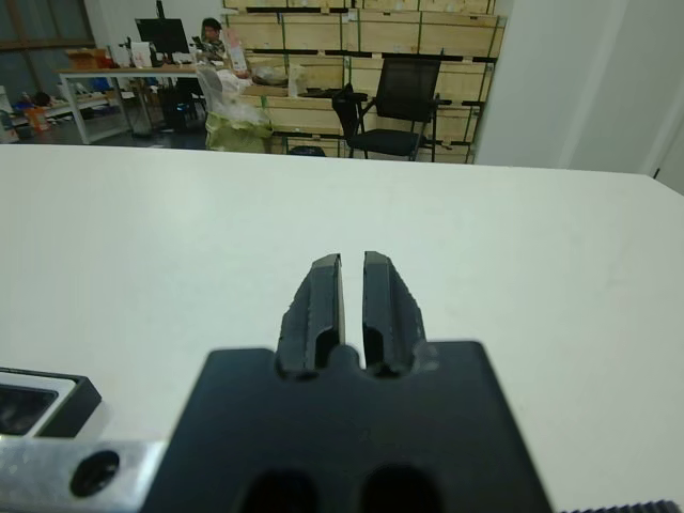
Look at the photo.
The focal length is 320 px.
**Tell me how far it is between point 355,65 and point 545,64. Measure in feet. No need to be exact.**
4 feet

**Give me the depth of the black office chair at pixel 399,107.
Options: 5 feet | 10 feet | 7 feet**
7 feet

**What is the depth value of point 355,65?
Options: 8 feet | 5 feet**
8 feet

